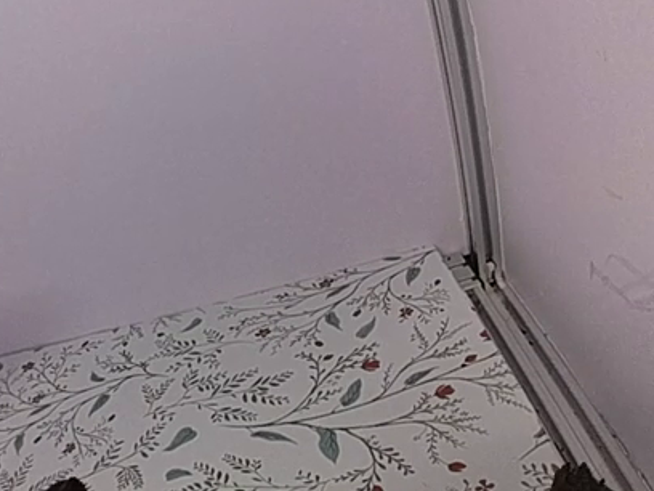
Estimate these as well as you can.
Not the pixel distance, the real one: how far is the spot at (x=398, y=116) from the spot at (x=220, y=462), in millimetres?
The distance is about 364 millimetres.
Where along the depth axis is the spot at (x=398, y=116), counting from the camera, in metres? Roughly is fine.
It's about 0.54 metres away.
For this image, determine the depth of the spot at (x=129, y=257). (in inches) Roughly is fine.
The depth is 22 inches.
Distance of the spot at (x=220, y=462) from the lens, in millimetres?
About 402 millimetres.
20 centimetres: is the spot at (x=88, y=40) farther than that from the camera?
Yes.
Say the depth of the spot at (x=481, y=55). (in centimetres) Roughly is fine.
It's 47 centimetres away.
